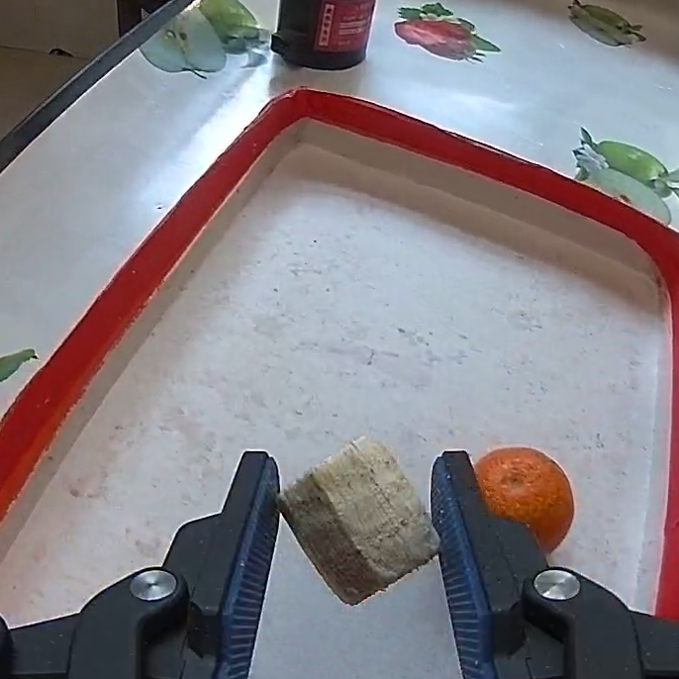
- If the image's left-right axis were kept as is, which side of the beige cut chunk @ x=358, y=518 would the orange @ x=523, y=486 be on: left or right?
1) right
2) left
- 1)
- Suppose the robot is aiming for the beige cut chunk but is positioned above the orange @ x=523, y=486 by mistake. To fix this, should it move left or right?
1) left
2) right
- 1)
